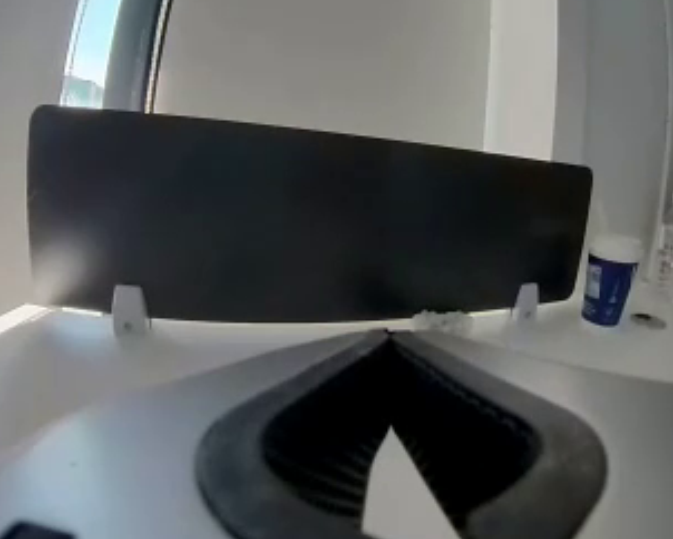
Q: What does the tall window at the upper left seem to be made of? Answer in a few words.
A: Glass in a frame
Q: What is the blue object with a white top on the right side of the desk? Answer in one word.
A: Cup
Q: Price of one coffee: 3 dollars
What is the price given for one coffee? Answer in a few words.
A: 3 dollars
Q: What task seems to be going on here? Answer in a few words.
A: No clear task; gripper over a desk
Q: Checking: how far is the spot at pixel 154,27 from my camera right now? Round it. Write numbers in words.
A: forty-eight centimetres
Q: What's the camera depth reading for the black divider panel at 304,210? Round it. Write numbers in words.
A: thirty-nine centimetres
